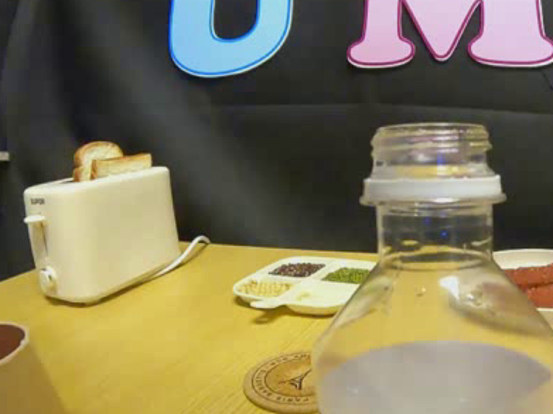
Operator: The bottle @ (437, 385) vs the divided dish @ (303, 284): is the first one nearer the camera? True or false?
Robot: true
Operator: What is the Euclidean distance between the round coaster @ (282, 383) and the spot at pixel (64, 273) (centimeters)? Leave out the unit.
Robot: 40.0
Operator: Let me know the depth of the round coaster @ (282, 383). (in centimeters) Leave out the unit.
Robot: 28.7
